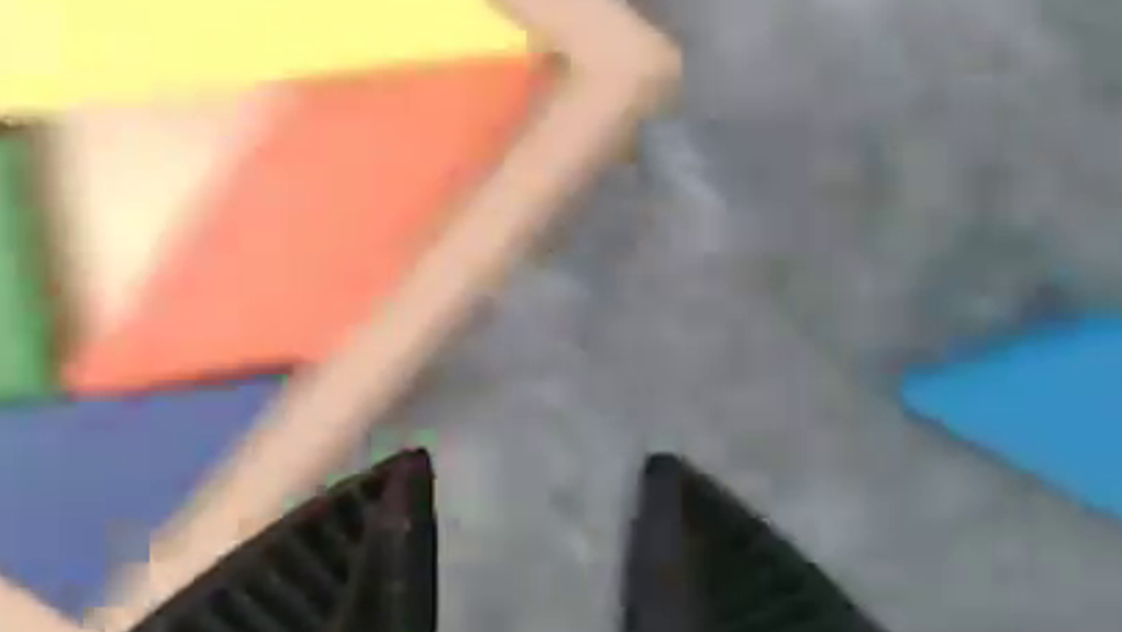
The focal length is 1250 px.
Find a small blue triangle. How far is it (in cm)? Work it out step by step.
Pixel: (1045, 408)
Opposite edges: (1031, 474), (1115, 315)
Size in the image = sqrt((1115 - 1031)^2 + (474 - 315)^2) = 180 px
Actual size ≈ 2.4 cm
Depth = focal length * actual size / size in the image = 1250 * 2.4 / 180 = 16.7 cm
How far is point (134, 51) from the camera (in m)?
0.15
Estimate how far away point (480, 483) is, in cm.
18.3
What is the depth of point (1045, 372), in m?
0.17
